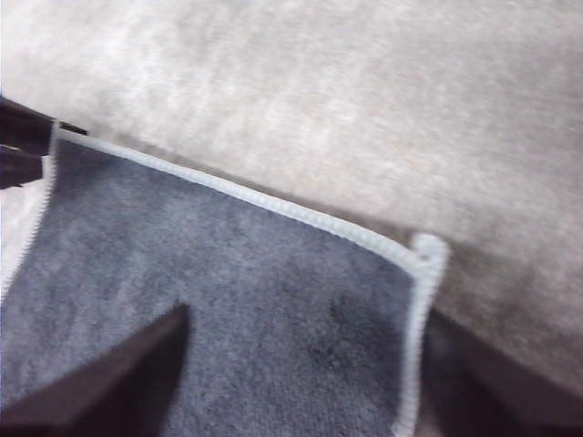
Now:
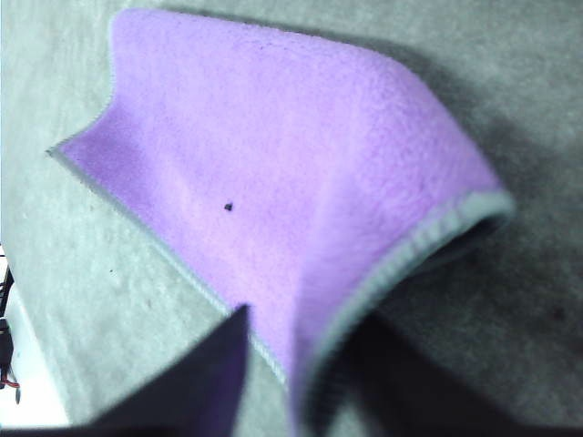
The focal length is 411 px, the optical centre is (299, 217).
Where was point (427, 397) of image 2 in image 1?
on the gripper
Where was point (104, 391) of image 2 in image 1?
out of view
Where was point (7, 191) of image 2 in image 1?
out of view
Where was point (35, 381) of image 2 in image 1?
out of view
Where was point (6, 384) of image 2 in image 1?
out of view
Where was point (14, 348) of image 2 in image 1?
out of view
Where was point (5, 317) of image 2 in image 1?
out of view
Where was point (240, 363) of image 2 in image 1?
on the gripper
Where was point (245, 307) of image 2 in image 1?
on the gripper
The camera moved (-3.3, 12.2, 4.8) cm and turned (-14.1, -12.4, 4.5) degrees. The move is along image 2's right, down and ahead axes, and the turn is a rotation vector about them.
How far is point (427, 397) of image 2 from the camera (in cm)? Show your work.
Match in image 1: it moves with the camera, so can't triangulate
Depth ≈ 7.4 cm
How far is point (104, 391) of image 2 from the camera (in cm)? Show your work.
Match in image 1: out of view, so can't triangulate
Depth ≈ 26.7 cm
